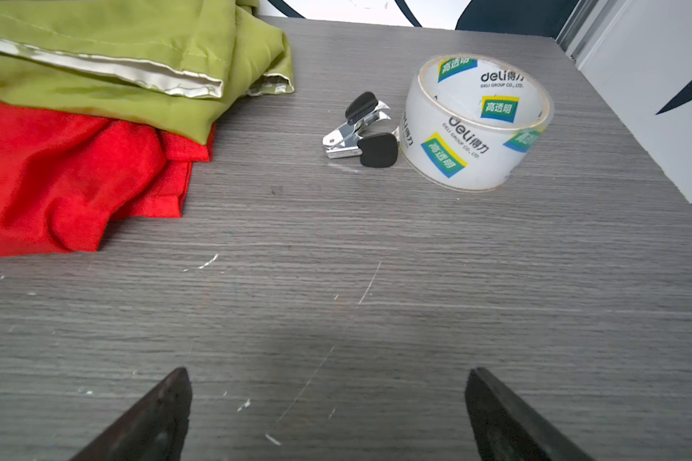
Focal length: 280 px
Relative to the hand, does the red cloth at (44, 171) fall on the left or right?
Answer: left
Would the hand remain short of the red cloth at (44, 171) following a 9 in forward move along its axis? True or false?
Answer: false
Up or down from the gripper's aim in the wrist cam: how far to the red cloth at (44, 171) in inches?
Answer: up: 1.6 in
